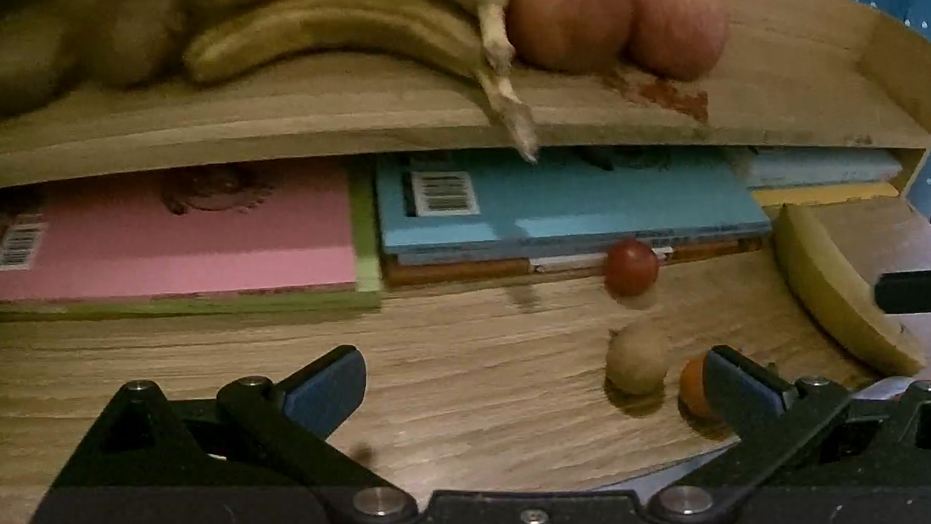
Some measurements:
Operator: If this photo were printed on thin paper and held up to a light, would the yellow banana @ (820, 277) look to the left or right of the cherry tomato @ (631, 261) when seen from the back?
Robot: Left.
Operator: Would shoving the cherry tomato @ (631, 261) rightward bring it closer to the middle of the picture?
Robot: No.
